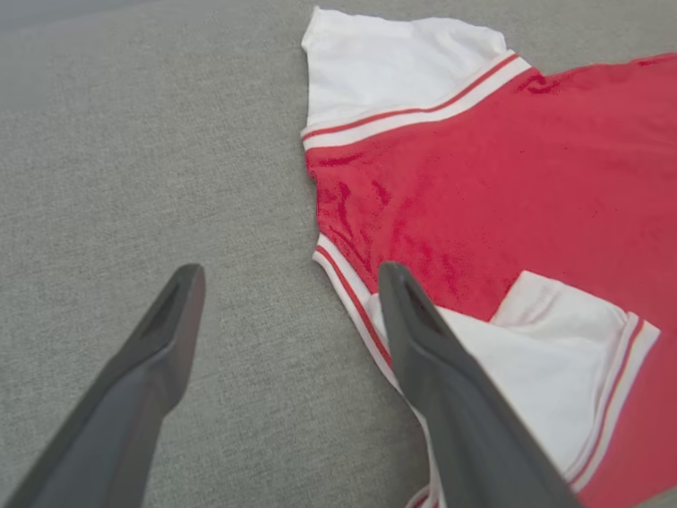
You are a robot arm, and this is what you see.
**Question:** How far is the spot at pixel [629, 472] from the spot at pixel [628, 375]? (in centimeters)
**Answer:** 4.3

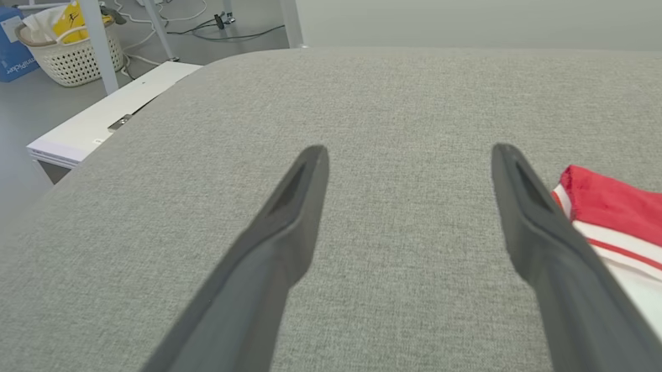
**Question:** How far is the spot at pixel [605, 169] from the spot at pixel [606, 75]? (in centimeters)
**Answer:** 14.2

